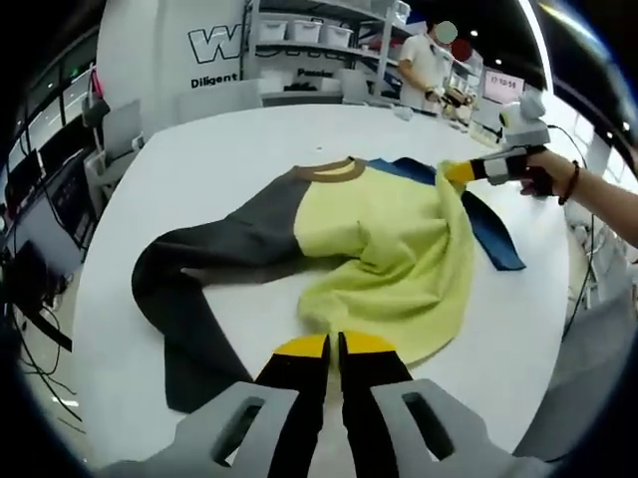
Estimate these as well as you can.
- How far is the dark grey sleeve at pixel (194, 289) to the blue sleeve at pixel (488, 224)? No need to be exact.
- 426 millimetres
- How far is the white table at pixel (229, 139) to the brown collar at pixel (329, 170)? No need to be exact.
- 309 millimetres
- How far is the sweatshirt at pixel (384, 254) to the spot at (417, 317)? No need to be exact.
- 61 millimetres
- How far is the spot at (422, 197) to the spot at (147, 173)? No need to be exact.
- 569 millimetres
- How far is the spot at (240, 321) to the spot at (418, 93)? No need to be exact.
- 1602 millimetres
- How far is the spot at (323, 291) to the spot at (267, 307)? No need to be exact.
- 52 millimetres
- Which one is closer to the lens, the white table at pixel (229, 139) or the brown collar at pixel (329, 170), in this image?
- the brown collar
- Is it the case that the blue sleeve at pixel (488, 224) lies farther from the camera than the sweatshirt at pixel (384, 254)?
- yes
